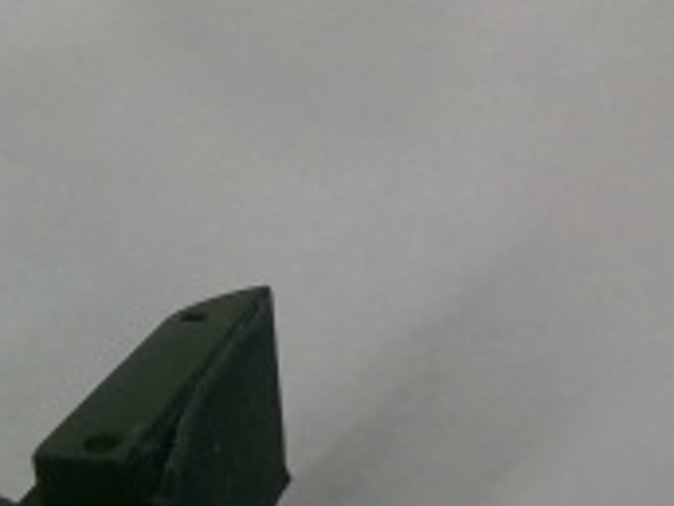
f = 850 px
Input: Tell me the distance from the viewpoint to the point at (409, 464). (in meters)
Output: about 0.140 m
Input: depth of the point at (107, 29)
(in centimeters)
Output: about 17.4 cm
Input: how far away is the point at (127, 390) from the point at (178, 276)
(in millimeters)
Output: about 74 mm
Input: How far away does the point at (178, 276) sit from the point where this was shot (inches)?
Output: about 6.0 in
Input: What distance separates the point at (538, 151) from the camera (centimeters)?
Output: about 17.5 cm
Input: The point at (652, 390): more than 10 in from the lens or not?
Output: no
